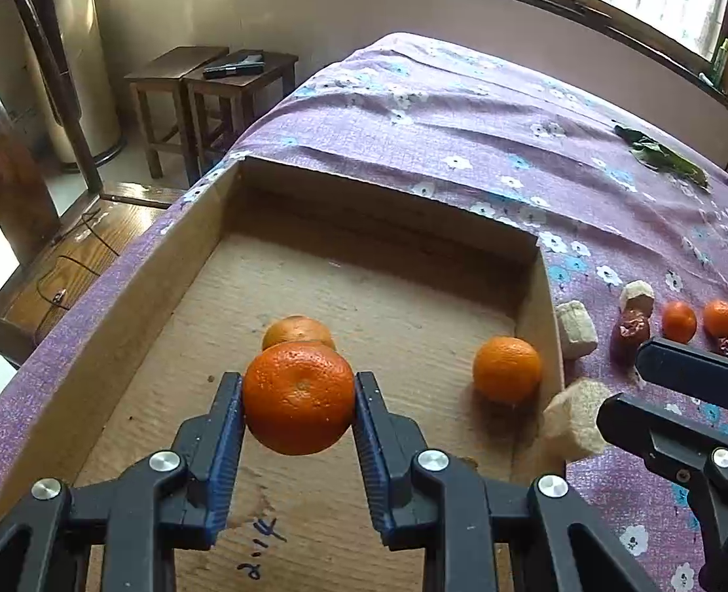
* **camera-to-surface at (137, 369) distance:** 175 mm
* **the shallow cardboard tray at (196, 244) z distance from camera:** 214 mm
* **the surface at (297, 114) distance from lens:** 371 mm
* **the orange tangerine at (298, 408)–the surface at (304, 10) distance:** 1474 mm
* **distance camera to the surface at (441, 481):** 76 mm
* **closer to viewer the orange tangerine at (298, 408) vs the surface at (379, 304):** the orange tangerine at (298, 408)
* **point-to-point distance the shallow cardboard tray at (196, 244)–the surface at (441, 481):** 190 mm
